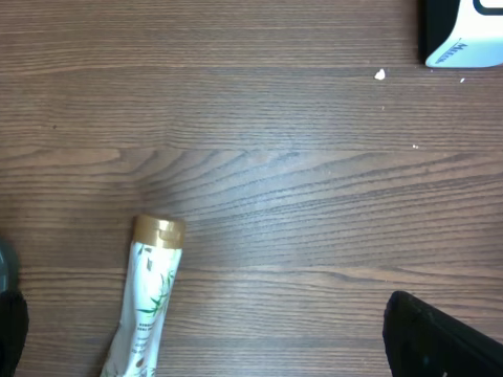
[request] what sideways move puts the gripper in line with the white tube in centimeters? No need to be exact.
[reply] 4 to the left
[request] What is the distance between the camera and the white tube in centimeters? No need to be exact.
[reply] 30
